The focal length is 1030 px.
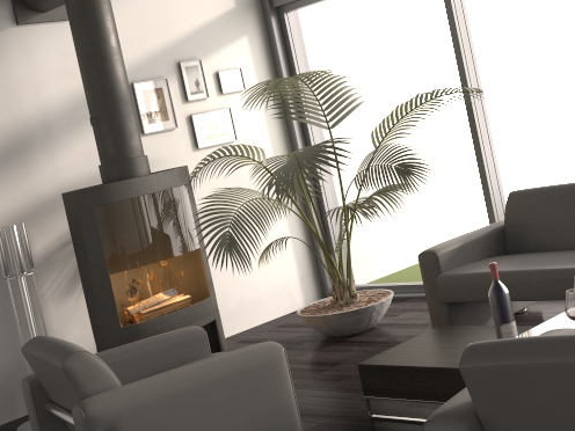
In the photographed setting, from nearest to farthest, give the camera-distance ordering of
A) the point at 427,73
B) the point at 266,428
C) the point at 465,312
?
the point at 266,428, the point at 465,312, the point at 427,73

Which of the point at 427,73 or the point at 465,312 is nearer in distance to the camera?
the point at 465,312

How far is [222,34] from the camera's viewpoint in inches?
288

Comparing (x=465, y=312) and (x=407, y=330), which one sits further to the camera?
(x=407, y=330)

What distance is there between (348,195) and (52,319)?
2.73m

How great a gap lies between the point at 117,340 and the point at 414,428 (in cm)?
212

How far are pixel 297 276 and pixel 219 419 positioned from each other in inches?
150

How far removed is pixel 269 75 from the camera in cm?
760

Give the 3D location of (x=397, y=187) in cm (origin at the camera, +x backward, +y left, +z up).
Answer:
(-623, -67, 17)

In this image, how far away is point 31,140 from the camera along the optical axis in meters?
6.27

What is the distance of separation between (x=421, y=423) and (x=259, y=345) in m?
0.86

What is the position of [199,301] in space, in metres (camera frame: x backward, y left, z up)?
(-6.16, 0.52, -0.51)

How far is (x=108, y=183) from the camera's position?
585 centimetres

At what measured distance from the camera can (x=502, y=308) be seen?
13.9ft

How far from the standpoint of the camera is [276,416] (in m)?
3.96

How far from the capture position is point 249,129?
743 centimetres

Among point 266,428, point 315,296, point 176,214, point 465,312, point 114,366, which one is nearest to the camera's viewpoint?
point 266,428

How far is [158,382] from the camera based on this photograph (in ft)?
12.4

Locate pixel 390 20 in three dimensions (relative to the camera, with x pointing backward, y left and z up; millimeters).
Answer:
(-8552, -861, 1639)

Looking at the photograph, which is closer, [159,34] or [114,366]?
[114,366]

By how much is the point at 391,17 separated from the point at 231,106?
1.98 metres

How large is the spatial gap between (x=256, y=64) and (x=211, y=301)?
6.80 ft

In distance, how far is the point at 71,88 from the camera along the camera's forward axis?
6473 millimetres
